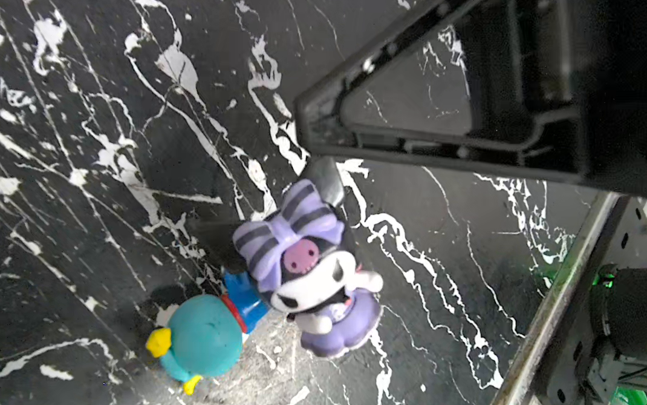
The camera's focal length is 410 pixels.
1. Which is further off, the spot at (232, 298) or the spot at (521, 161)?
the spot at (232, 298)
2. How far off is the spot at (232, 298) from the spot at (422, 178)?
0.143m
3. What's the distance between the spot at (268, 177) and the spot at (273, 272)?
0.077m
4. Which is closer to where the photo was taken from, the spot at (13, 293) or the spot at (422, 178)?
the spot at (13, 293)
